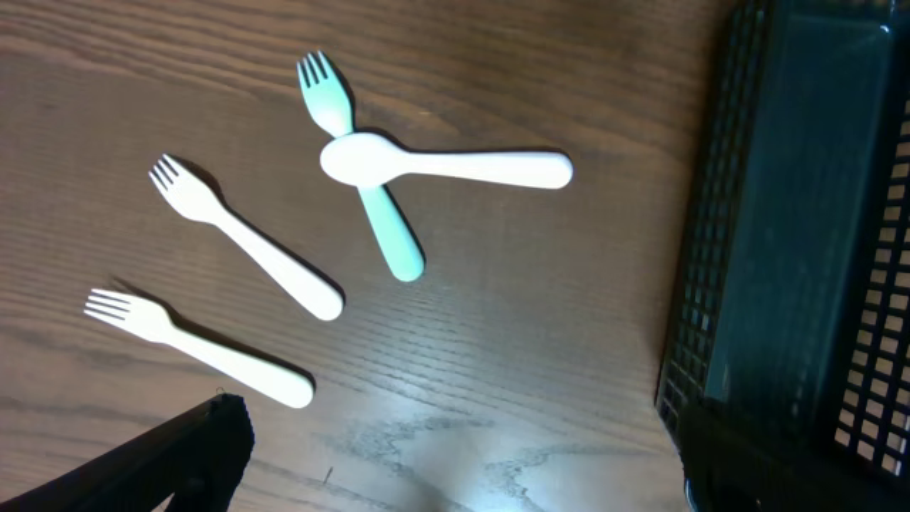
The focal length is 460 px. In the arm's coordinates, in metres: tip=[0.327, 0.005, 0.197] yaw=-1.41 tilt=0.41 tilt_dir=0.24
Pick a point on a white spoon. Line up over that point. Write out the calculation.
White spoon: pixel (364, 161)
Where the gripper would land: (469, 292)
Offset right in the picture ≈ -0.067 m
Offset up in the picture ≈ 0.084 m
Picture right, in the arm's axes = (cos(yaw), sin(yaw)) = (cos(-1.41), sin(-1.41)) = (0.160, -0.987)
Picture up, in the arm's axes = (-sin(yaw), cos(yaw)) = (0.987, 0.160)
Move = offset right · picture right + offset up · picture up = -0.067 · (0.160, -0.987) + 0.084 · (0.987, 0.160) = (0.072, 0.080) m
Target = tip + move = (0.327, 0.005) + (0.072, 0.080) = (0.399, 0.085) m
Distance to move = √(0.072² + 0.080²) = 0.108 m
Lined up already (within 0.02 m)? 0.108 ≥ 0.02, so no
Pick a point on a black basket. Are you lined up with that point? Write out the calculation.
Black basket: pixel (788, 329)
Where the gripper would land: (469, 292)
Offset right in the picture ≈ 0.200 m
Offset up in the picture ≈ -0.019 m
Picture right, in the arm's axes = (cos(yaw), sin(yaw)) = (cos(-1.41), sin(-1.41)) = (0.160, -0.987)
Picture up, in the arm's axes = (-sin(yaw), cos(yaw)) = (0.987, 0.160)
Move = offset right · picture right + offset up · picture up = 0.200 · (0.160, -0.987) + (-0.019) · (0.987, 0.160) = (0.013, -0.200) m
Target = tip + move = (0.327, 0.005) + (0.013, -0.200) = (0.340, -0.195) m
Distance to move = √(0.013² + (-0.200)²) = 0.200 m
Lined up (within 0.02 m)? 0.200 ≥ 0.02, so no
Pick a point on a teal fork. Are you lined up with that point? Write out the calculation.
Teal fork: pixel (327, 100)
Where the gripper would land: (469, 292)
Offset right in the picture ≈ -0.091 m
Offset up in the picture ≈ 0.122 m
Picture right, in the arm's axes = (cos(yaw), sin(yaw)) = (cos(-1.41), sin(-1.41)) = (0.160, -0.987)
Picture up, in the arm's axes = (-sin(yaw), cos(yaw)) = (0.987, 0.160)
Move = offset right · picture right + offset up · picture up = -0.091 · (0.160, -0.987) + 0.122 · (0.987, 0.160) = (0.106, 0.109) m
Target = tip + move = (0.327, 0.005) + (0.106, 0.109) = (0.433, 0.114) m
Distance to move = √(0.106² + 0.109²) = 0.152 m
Lined up (within 0.02 m)? 0.152 ≥ 0.02, so no
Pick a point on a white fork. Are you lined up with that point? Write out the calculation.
White fork: pixel (188, 194)
Where the gripper would land: (469, 292)
Offset right in the picture ≈ -0.187 m
Offset up in the picture ≈ 0.064 m
Picture right, in the arm's axes = (cos(yaw), sin(yaw)) = (cos(-1.41), sin(-1.41)) = (0.160, -0.987)
Picture up, in the arm's axes = (-sin(yaw), cos(yaw)) = (0.987, 0.160)
Move = offset right · picture right + offset up · picture up = -0.187 · (0.160, -0.987) + 0.064 · (0.987, 0.160) = (0.033, 0.195) m
Target = tip + move = (0.327, 0.005) + (0.033, 0.195) = (0.360, 0.200) m
Distance to move = √(0.033² + 0.195²) = 0.198 m
Lined up (within 0.02 m)? 0.198 ≥ 0.02, so no
